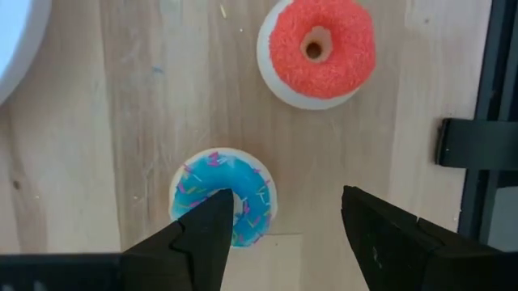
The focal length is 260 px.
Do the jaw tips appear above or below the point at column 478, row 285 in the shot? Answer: In the shot, the jaw tips are above the point at column 478, row 285.
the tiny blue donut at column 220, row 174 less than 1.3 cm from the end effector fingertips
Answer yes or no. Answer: no
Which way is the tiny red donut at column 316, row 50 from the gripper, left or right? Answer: I'd say right.
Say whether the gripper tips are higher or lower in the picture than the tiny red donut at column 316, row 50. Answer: The gripper tips are lower in the picture.
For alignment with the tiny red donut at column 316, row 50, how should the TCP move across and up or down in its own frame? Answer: It's 0.5 in right and 2.2 in up in the gripper's frame.
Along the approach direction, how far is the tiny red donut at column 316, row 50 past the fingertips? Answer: 0.8 in in the pointing direction.
